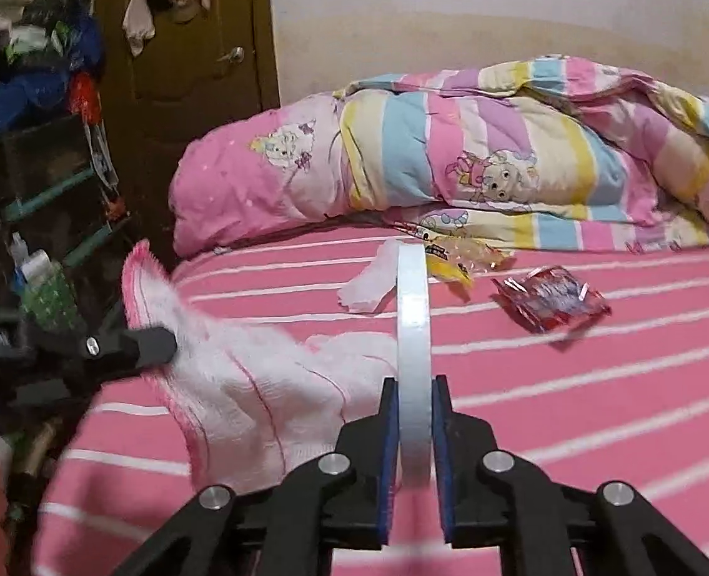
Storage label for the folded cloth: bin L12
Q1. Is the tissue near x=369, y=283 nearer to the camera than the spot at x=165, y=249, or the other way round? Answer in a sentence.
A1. Between the spot at x=165, y=249 and the tissue near x=369, y=283, the one closer to the camera is the tissue near x=369, y=283.

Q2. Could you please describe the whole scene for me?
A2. A gripper is holding a white, rounded object edge-on above a bed with a pink and white striped sheet, and another gripper at the left holds a white and pink cloth. A few crumpled wrappers lie on the sheet, and a colorful quilt with cartoon characters is bunched up at the back. Behind the bed are a plain wall and a brown door, with assorted items on a rack at the left.

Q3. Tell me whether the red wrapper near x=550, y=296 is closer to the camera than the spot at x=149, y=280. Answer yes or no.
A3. no

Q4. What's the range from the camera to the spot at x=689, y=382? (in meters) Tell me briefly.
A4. The depth of the spot at x=689, y=382 is 0.255 meters.

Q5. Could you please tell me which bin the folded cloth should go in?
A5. The folded cloth should go in bin L12.

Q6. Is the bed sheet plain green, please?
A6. No, it isn't.

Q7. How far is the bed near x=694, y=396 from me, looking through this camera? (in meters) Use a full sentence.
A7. The distance between the camera and the bed near x=694, y=396 comes out to 0.240 meters.

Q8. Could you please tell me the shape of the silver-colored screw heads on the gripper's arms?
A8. They are round.

